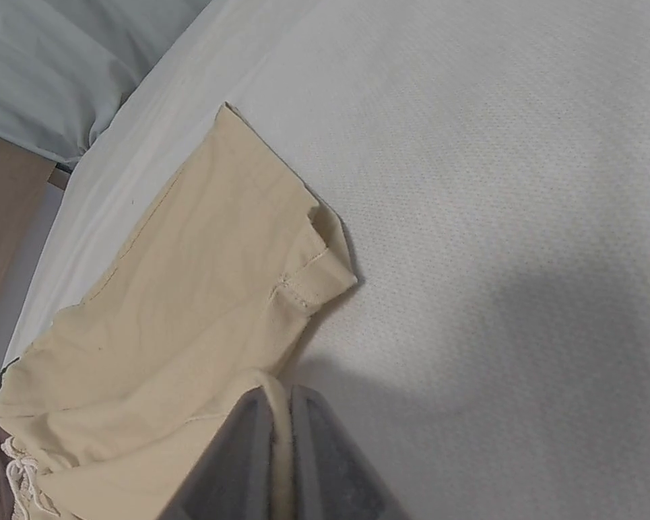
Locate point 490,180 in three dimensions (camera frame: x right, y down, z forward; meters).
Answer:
(0.058, -0.026, 0.115)

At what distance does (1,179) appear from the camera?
0.858m

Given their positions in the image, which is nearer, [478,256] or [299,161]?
[478,256]

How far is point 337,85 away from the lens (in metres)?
0.196

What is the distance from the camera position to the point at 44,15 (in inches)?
24.79

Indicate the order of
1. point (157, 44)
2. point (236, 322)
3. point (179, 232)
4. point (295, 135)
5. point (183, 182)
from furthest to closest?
point (157, 44)
point (183, 182)
point (179, 232)
point (295, 135)
point (236, 322)

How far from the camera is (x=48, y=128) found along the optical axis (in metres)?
0.943

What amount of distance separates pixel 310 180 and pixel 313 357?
0.090m

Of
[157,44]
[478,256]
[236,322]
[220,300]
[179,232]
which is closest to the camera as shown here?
[478,256]

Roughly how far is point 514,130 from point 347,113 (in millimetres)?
93

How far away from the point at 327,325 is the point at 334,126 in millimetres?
108

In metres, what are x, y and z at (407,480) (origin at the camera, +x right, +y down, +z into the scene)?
(0.026, 0.066, 0.098)

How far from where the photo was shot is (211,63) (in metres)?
0.418

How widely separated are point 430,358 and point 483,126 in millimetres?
86

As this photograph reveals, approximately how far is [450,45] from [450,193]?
0.083m

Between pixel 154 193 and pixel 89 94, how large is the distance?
92.1 cm

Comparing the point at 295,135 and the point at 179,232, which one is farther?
the point at 179,232

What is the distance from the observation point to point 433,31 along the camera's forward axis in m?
0.158

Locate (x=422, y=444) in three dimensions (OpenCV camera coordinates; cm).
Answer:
(3.0, 5.6, 10.0)

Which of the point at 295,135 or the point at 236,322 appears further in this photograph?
the point at 295,135

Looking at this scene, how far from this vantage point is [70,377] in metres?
0.274

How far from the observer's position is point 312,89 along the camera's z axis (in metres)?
0.213

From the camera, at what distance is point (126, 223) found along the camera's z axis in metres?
0.370
